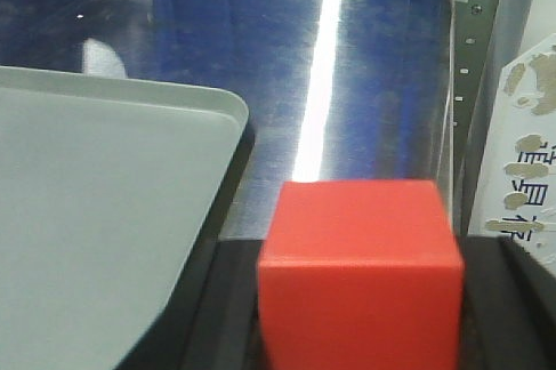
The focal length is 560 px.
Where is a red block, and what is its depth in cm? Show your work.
Position in the image: (361, 267)
Edges: (259, 298), (460, 298)
Size in pixels = 460 - 259 = 201 px
Real size ≈ 3.1 cm
Depth = focal length × real size / size in pixels = 560 × 3.1 / 201 = 8.6 cm
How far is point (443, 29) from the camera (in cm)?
52.2
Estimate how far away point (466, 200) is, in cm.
104.5
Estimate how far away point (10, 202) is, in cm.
34.7
